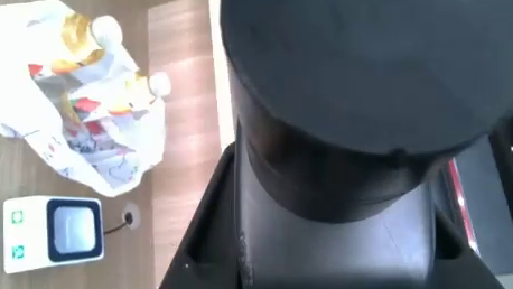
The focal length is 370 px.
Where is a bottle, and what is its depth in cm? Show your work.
Pixel: (67, 42)
Endpoints: (67, 17), (79, 67)
Span in pixels = sqrt((79 - 67)^2 + (67 - 17)^2) = 51 px
Actual span ≈ 6.6 cm
Depth = focal length * actual span / span in pixels = 370 * 6.6 / 51 = 47.9 cm
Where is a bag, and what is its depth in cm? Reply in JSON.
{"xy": [108, 148], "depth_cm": 57.0}
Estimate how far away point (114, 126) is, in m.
0.596
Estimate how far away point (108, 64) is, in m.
0.541
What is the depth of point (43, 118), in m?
0.474
